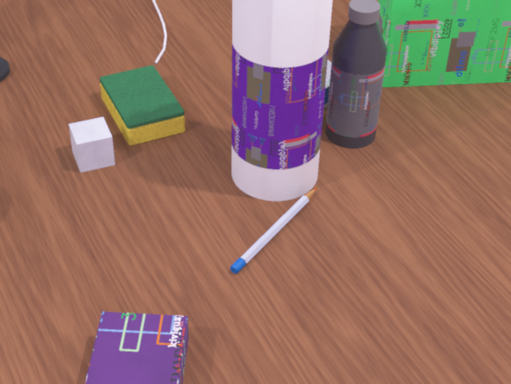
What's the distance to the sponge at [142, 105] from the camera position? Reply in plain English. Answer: The sponge at [142, 105] sits about 968 millimetres away.
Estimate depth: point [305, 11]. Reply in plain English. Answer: 766 millimetres.
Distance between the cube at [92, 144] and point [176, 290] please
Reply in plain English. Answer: Estimated: 193 millimetres.
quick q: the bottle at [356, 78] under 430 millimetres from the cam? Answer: no
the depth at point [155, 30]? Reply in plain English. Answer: Point [155, 30] sits about 1139 millimetres away.
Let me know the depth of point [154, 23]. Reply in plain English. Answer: Around 1151 millimetres.
